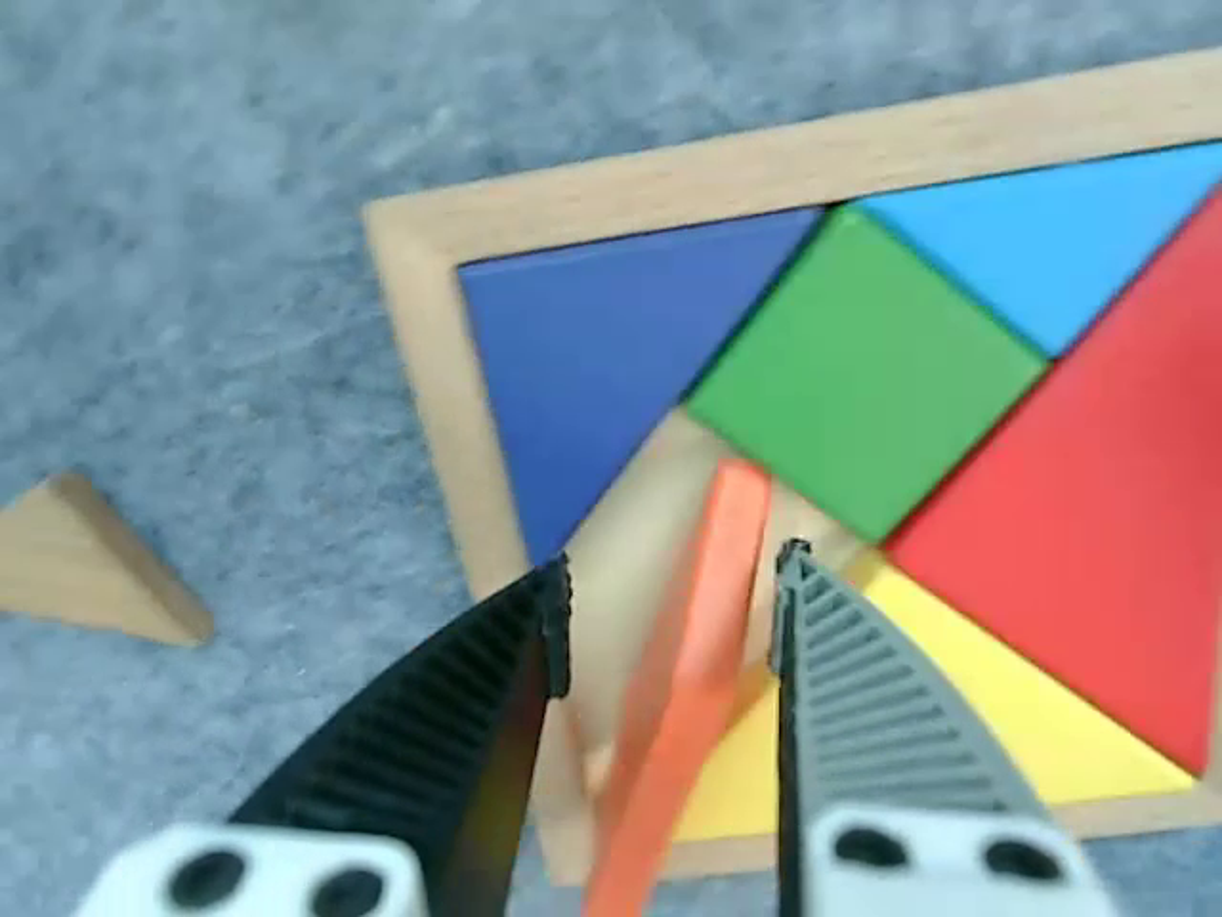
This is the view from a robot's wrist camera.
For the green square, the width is 0.035m.
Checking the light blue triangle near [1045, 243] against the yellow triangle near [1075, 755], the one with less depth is the light blue triangle.
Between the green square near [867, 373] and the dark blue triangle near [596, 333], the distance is 0.037m.
